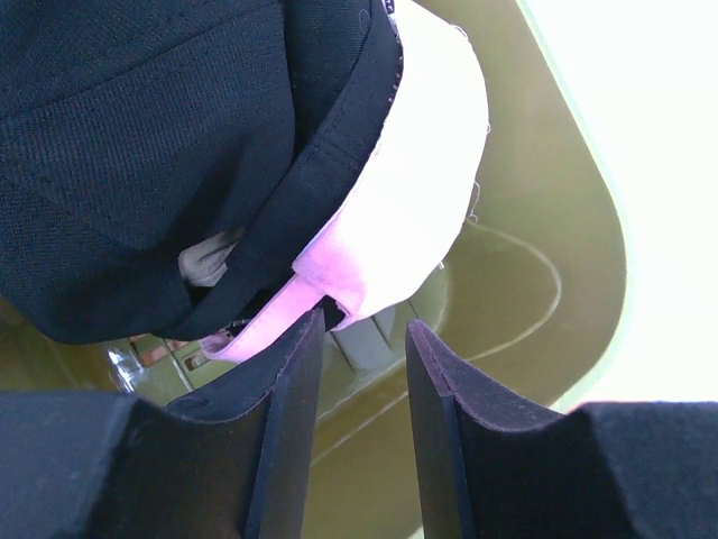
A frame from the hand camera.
(1) Looking at the gripper, is the pink hat off to its left or its right?
1. left
2. right
Solution: 2.
(2) Along the gripper's pointing direction, would the pink hat lie beyond a 30 millimetres advance?
1. No
2. Yes
Solution: 2.
